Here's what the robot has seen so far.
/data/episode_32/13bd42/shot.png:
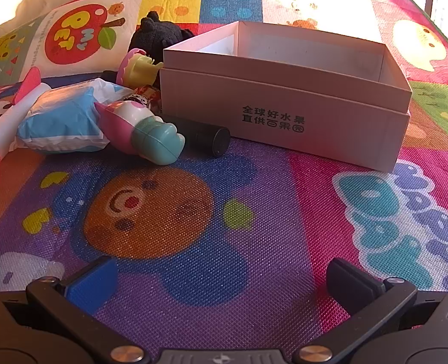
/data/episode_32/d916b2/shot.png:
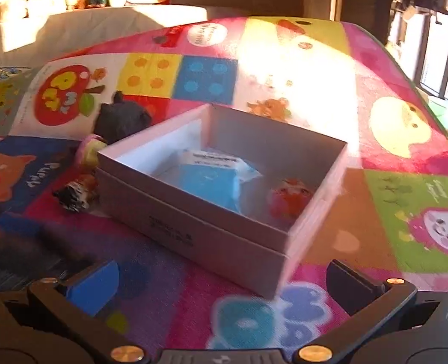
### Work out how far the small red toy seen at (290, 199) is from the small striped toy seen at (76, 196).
The small red toy seen at (290, 199) and the small striped toy seen at (76, 196) are 21.9 cm apart.

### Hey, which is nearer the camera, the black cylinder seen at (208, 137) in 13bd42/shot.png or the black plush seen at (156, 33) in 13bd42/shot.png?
Out of the black cylinder seen at (208, 137) in 13bd42/shot.png and the black plush seen at (156, 33) in 13bd42/shot.png, closest to the camera is the black cylinder.

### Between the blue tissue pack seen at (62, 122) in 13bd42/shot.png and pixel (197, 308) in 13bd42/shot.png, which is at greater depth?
Given the blue tissue pack seen at (62, 122) in 13bd42/shot.png and pixel (197, 308) in 13bd42/shot.png, the farther one from the lens is the blue tissue pack seen at (62, 122) in 13bd42/shot.png.

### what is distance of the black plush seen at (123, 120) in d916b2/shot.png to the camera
In camera coordinates, the black plush seen at (123, 120) in d916b2/shot.png has a depth of 39.3 cm.

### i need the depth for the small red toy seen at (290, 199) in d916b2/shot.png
The scene depth at the small red toy seen at (290, 199) in d916b2/shot.png is 30.9 cm.

